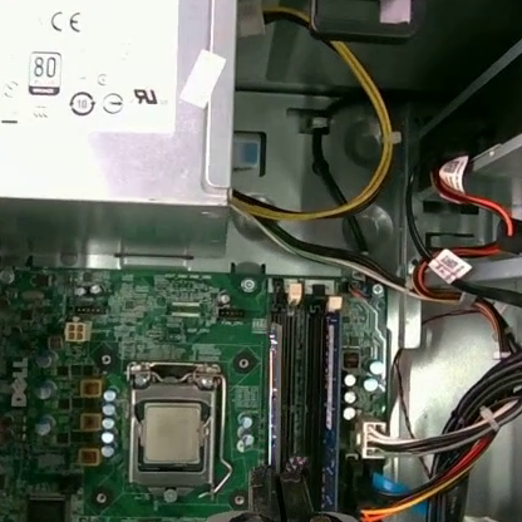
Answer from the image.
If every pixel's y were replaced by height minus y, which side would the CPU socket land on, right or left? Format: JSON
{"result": "left"}
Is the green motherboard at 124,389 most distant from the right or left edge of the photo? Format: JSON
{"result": "right"}
